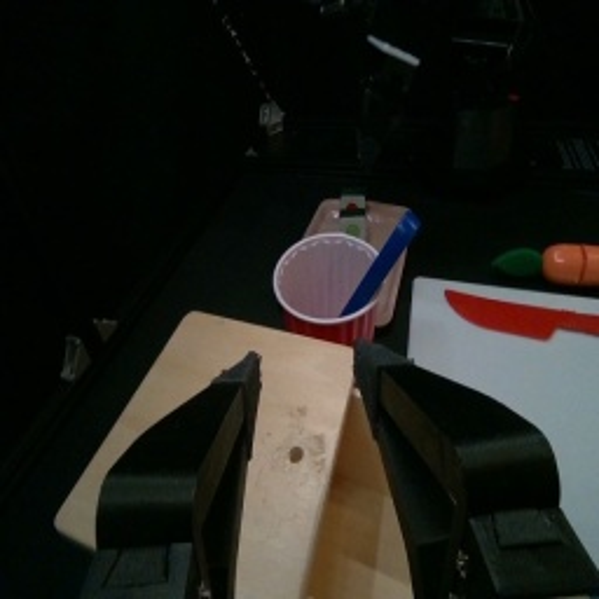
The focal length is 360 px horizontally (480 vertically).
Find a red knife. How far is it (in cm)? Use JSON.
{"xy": [497, 314], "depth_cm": 37.8}
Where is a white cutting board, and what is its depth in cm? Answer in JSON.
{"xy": [553, 384], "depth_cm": 32.2}
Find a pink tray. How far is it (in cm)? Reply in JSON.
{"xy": [382, 218], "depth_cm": 51.6}
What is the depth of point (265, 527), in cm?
18.3
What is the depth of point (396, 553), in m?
0.252
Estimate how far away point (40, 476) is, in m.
0.328
